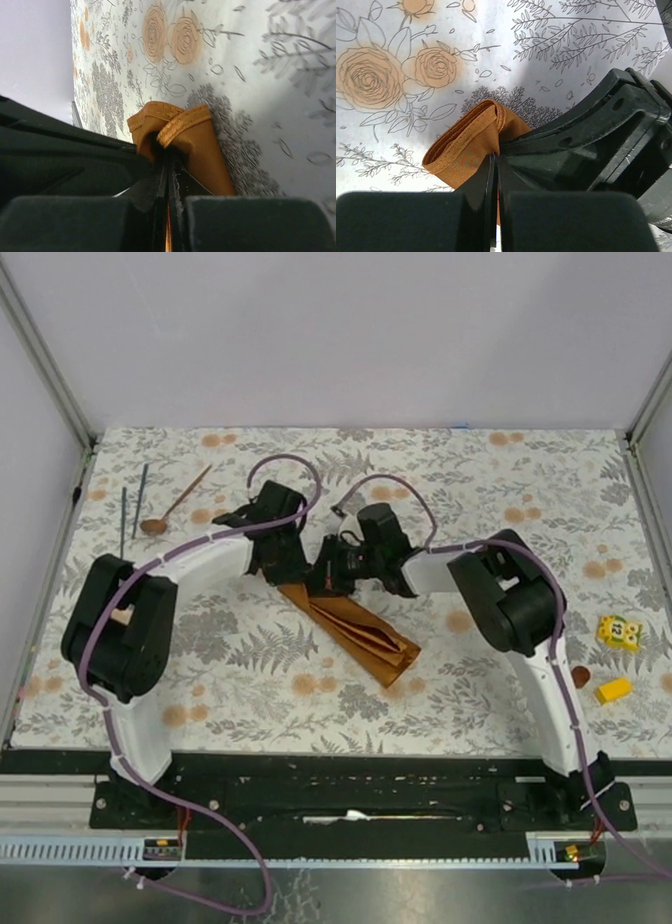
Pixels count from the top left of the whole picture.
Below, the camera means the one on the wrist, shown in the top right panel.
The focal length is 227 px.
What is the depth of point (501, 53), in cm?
15.6
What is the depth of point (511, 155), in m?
0.15
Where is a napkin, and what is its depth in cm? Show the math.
Position in the image: (461, 143)
Edges: (432, 174), (511, 111)
Size in the image = sqrt((511 - 432)**2 + (174 - 111)**2) = 101 px
Actual size ~ 7.0 cm
Depth = focal length * actual size / size in the image = 227 * 7.0 / 101 = 15.7 cm
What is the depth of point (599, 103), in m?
0.13
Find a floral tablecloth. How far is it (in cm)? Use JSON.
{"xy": [370, 79], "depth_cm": 13.9}
